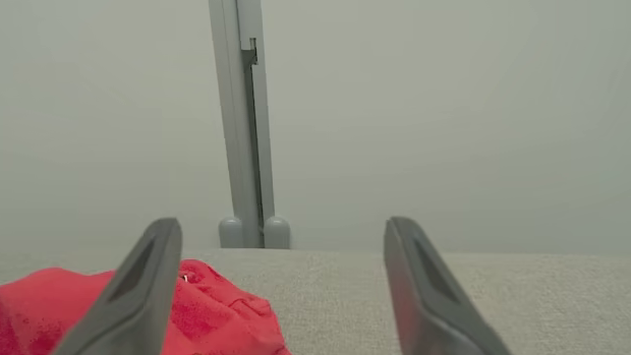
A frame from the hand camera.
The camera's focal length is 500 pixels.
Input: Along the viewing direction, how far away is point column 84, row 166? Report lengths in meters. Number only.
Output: 0.753
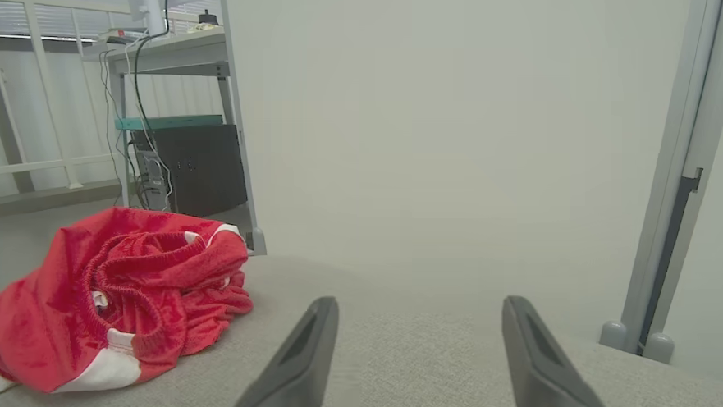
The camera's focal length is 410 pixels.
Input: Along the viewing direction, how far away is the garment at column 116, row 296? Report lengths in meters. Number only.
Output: 0.364
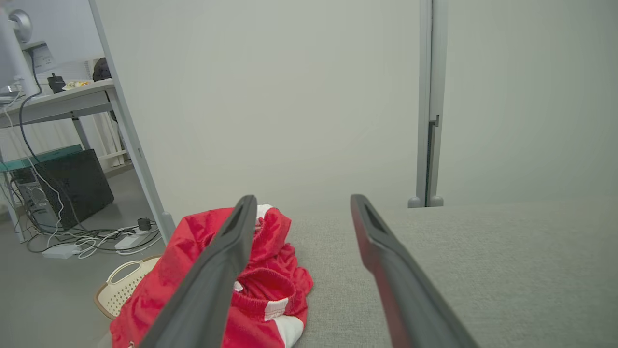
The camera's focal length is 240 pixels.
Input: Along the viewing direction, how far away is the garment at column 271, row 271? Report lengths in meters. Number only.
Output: 0.263
